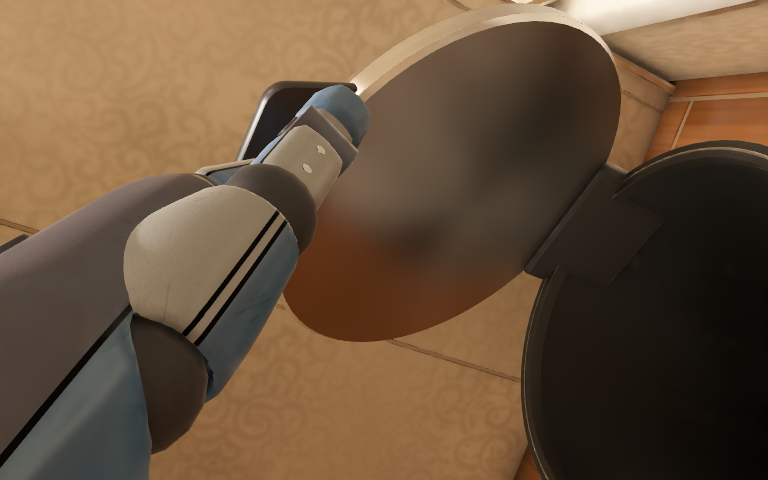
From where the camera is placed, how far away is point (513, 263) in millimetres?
325

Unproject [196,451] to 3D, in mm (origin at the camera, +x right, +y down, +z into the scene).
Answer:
(-163, 183, 544)

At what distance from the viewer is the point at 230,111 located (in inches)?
19.89

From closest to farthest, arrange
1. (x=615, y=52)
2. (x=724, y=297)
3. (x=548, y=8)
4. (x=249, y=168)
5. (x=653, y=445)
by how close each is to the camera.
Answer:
(x=249, y=168) → (x=548, y=8) → (x=653, y=445) → (x=724, y=297) → (x=615, y=52)

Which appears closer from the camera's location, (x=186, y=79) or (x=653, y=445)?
(x=653, y=445)

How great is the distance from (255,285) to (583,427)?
27.3 cm

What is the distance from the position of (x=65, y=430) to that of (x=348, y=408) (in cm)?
53.6

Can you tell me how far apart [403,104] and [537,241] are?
14.0 centimetres

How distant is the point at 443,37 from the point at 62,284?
15.8 centimetres

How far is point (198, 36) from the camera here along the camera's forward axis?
489 mm

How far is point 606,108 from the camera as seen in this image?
271 mm

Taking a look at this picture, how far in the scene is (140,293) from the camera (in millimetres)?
80

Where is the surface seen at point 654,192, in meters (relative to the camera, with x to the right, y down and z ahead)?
(0.130, -0.023, 0.302)

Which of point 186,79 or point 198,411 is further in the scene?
point 186,79

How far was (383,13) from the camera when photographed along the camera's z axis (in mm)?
527

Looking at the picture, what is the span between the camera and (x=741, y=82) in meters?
0.546

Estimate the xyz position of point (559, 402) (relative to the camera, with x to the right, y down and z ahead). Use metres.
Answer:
(0.090, 0.083, 0.322)

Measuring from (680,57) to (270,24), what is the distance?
36.2 centimetres

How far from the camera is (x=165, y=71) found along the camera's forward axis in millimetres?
486

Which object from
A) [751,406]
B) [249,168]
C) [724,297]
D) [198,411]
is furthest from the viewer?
[751,406]

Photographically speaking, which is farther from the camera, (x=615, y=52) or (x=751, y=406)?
(x=615, y=52)

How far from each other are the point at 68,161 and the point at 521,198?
360mm

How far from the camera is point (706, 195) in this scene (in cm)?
29.8
